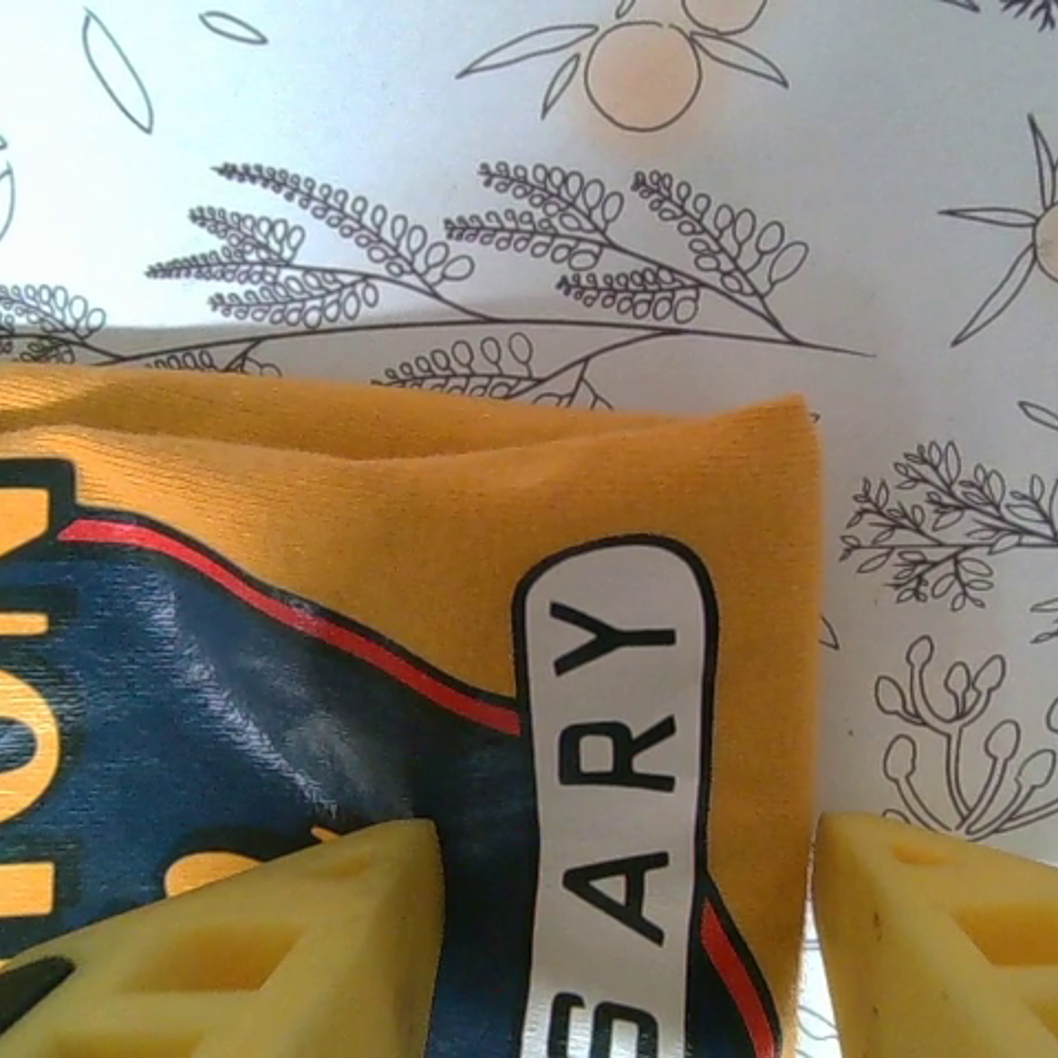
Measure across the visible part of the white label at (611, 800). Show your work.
Actual span ≈ 1.6 cm
Edges: (536, 800), (702, 800)
Span in the image = 702 − 536 = 166 px
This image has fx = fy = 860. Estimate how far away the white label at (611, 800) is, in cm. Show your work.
Depth = focal length × actual span / span in the image = 860 × 1.6 / 166 = 8.3 cm
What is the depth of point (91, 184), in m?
0.092
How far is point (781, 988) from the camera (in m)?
0.092
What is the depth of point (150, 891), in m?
0.088
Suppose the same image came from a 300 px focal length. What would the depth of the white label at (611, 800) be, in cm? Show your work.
Depth = focal length × actual span / span in the image = 300 × 1.6 / 166 = 2.9 cm
